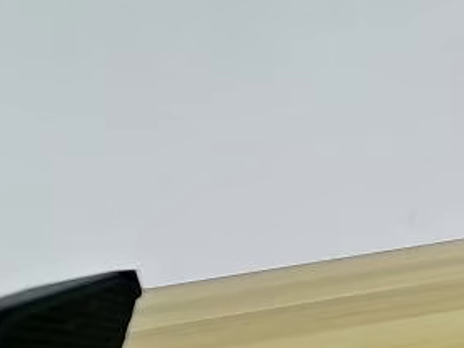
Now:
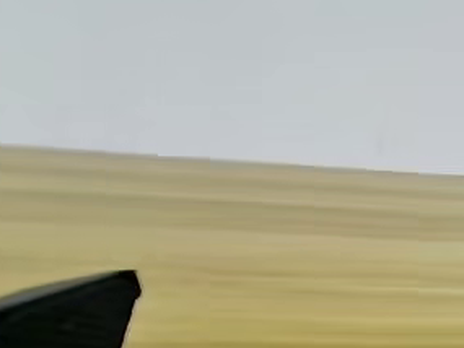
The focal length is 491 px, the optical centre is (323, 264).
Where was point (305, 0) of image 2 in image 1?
[303, 98]
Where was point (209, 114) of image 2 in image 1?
[237, 221]
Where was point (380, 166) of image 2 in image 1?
[412, 230]
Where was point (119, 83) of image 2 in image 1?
[151, 213]
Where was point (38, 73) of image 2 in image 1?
[79, 222]
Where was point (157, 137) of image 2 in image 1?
[193, 253]
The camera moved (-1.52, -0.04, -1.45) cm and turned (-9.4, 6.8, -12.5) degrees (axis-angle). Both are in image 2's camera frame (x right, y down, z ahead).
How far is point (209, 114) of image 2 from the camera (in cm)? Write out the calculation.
Match in image 1: (237, 221)
Lens distortion: small
With the camera's turn undone = (237, 221) rotated by (9.4, -6.8, 12.5) degrees = (193, 111)
Parallax in x = 193 - 209 = -16 px
Pixels from centre = 193 - 323 = -130 px
Depth = (focal length · move right - pixels from centre · move ahead) / parallax = (491 · (-1.52) - (-130) · (-1.45)) / (-16) = (-746.32 - 188.5) / (-16) = -934.82 / (-16) = 58.4 cm
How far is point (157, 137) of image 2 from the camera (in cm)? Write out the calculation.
Match in image 1: (193, 253)
Lens distortion: small
With the camera's turn undone = (193, 253) rotated by (9.4, -6.8, 12.5) degrees = (140, 133)
Parallax in x = 140 - 157 = -17 px
Pixels from centre = 140 - 323 = -183 px
Depth = (focal length · move right - pixels from centre · move ahead) / parallax = (491 · (-1.52) - (-183) · (-1.45)) / (-17) = (-746.32 - 265.35) / (-17) = -1011.67 / (-17) = 59.5 cm
